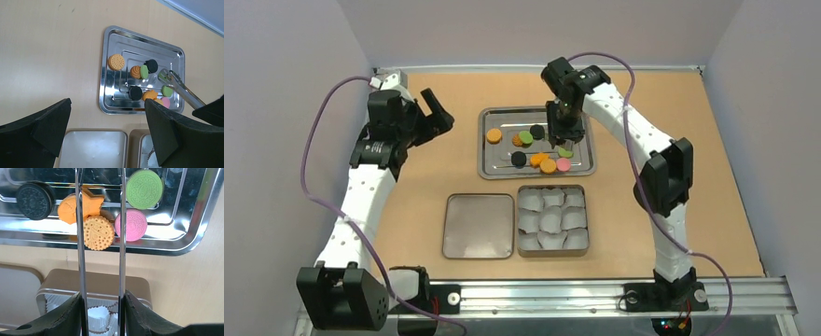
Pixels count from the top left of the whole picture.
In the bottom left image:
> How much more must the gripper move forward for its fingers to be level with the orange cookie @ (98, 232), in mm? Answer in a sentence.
Along where the gripper points, the separation between its tips and the orange cookie @ (98, 232) is 106 millimeters.
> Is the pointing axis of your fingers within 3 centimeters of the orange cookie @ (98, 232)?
Yes.
